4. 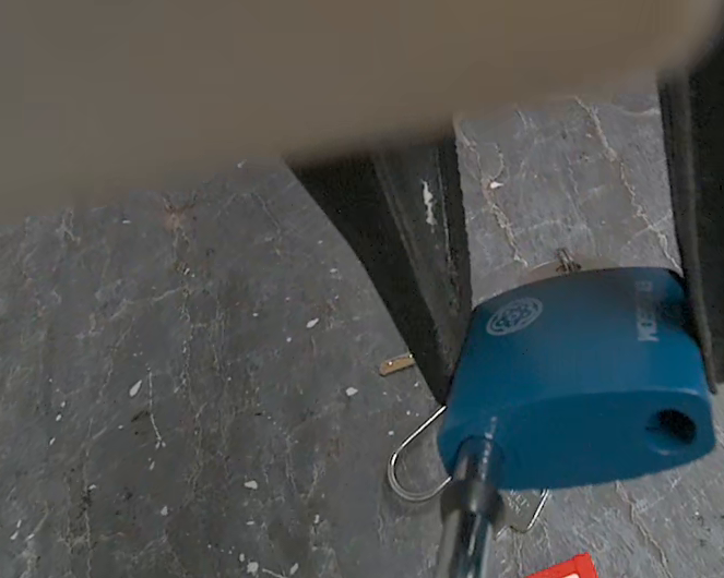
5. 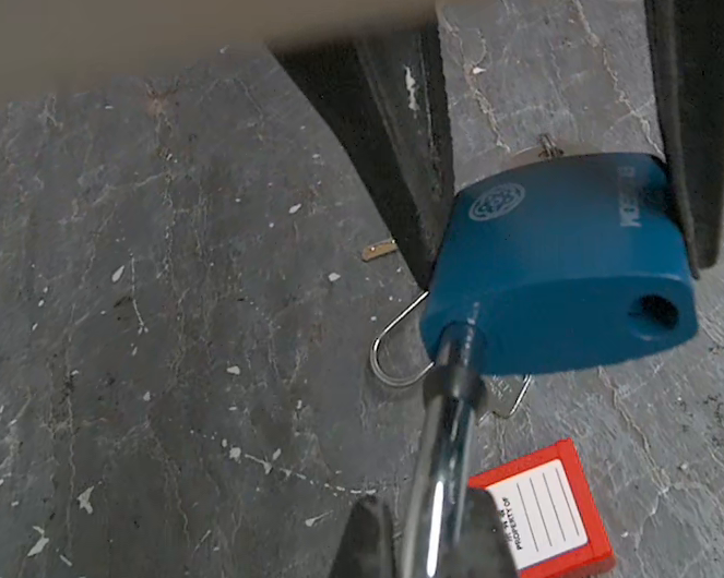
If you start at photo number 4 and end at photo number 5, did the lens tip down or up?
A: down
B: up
A
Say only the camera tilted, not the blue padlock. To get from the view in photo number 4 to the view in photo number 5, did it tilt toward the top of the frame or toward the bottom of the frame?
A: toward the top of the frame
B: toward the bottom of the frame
B
